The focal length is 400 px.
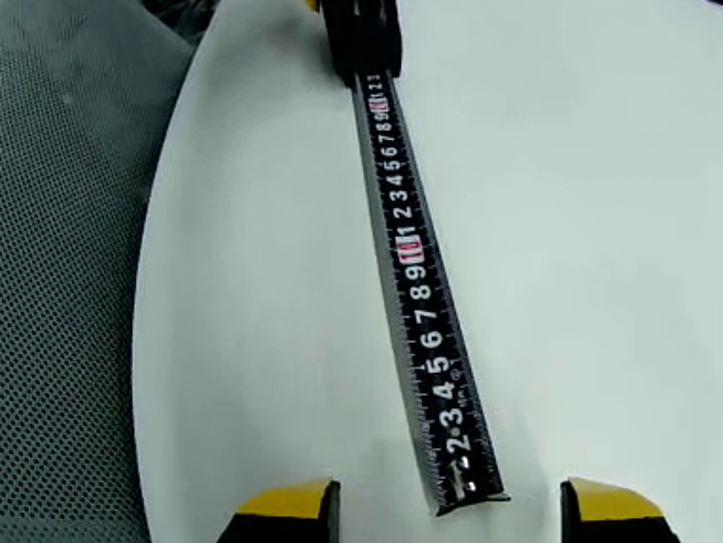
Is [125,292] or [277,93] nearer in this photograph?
[125,292]

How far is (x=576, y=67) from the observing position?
21.6 centimetres

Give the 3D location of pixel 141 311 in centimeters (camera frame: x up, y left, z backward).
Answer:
(-2.0, 12.5, -20.0)

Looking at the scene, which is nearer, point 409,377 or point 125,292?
point 409,377

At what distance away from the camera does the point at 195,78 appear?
11.86 inches

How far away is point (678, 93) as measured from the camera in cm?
19.2

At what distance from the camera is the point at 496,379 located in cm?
14.5

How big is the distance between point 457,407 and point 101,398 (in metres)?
0.184

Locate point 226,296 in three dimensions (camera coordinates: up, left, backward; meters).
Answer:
(-0.011, 0.067, -0.190)

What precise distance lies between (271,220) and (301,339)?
68 mm

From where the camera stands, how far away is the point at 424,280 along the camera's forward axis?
15.6 cm

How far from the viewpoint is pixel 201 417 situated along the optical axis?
6.52 inches

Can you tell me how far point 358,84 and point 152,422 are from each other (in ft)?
0.715

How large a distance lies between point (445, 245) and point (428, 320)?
0.141 ft

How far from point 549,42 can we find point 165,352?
31.1 cm

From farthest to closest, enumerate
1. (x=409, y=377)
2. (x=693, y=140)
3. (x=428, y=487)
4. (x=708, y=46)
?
1. (x=708, y=46)
2. (x=693, y=140)
3. (x=409, y=377)
4. (x=428, y=487)

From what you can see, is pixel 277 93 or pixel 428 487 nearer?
pixel 428 487

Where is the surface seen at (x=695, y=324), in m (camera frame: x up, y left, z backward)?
(-0.022, -0.146, -0.131)

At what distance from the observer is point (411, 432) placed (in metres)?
0.143

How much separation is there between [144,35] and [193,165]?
7.42 inches

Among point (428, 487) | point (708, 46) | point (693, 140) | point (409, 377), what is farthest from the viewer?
point (708, 46)

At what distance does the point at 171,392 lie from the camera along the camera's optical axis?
0.175 metres

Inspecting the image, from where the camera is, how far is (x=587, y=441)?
0.409 ft
